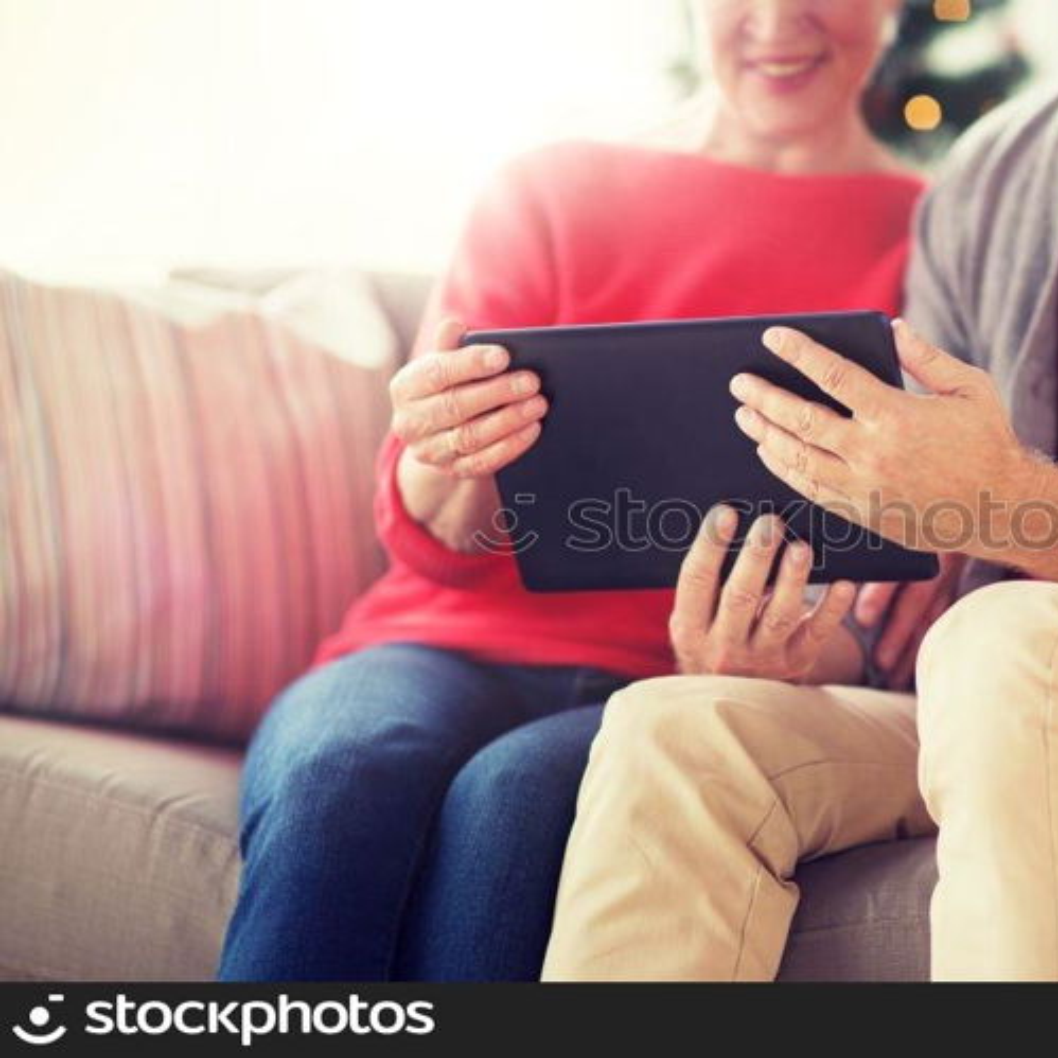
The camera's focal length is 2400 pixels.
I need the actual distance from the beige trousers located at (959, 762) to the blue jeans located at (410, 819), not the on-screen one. 39 cm.
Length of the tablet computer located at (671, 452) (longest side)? 25 cm.
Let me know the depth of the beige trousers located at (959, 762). 128 cm.
